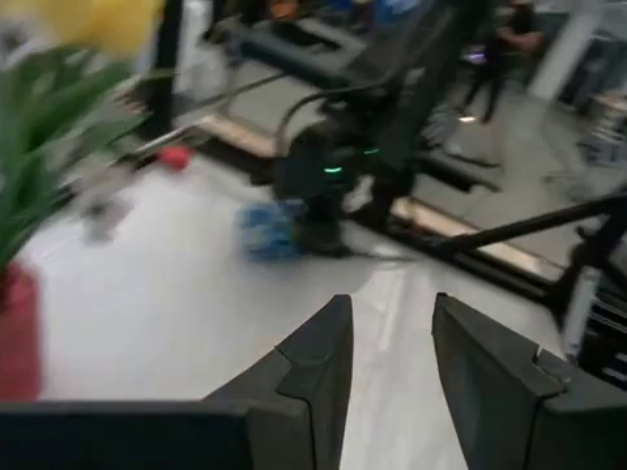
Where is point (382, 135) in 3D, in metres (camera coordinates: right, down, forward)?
(0.084, -0.122, 0.513)

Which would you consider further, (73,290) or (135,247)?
(135,247)

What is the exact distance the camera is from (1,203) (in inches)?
9.82

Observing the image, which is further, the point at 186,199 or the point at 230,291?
the point at 186,199

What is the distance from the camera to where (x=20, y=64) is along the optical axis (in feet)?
0.675

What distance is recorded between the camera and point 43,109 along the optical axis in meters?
0.234

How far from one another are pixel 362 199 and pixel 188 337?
1.371ft

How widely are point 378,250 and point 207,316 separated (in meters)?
0.321

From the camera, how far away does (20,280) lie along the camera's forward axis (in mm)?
310

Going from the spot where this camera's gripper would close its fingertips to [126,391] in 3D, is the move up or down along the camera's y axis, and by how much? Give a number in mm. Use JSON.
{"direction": "down", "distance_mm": 120}

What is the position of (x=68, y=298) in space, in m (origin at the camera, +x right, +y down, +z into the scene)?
(-0.249, 0.065, 0.458)

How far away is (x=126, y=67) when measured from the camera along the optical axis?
9.86 inches

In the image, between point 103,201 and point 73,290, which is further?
point 73,290

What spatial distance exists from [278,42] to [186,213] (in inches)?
25.73

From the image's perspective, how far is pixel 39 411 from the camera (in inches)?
1.44

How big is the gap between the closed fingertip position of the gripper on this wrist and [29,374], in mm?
355

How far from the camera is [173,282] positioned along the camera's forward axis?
51.8 cm

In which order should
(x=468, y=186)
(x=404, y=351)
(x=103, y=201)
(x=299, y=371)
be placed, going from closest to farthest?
(x=299, y=371) < (x=103, y=201) < (x=404, y=351) < (x=468, y=186)

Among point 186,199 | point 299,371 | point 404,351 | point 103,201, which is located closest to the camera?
point 299,371

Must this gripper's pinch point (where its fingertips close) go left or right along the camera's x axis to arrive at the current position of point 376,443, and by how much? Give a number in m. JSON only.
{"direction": "right", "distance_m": 0.043}

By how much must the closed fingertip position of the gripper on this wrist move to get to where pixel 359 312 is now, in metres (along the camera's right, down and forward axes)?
(0.042, 0.085, 0.460)

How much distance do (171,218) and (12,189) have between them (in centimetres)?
36.8

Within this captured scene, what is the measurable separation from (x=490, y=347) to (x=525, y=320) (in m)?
0.693

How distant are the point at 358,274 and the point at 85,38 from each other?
480 millimetres

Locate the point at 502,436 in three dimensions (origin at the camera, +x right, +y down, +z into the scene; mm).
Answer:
(31, 33, 65)

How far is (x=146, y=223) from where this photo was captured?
1.934 ft

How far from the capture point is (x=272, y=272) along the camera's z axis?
584 millimetres
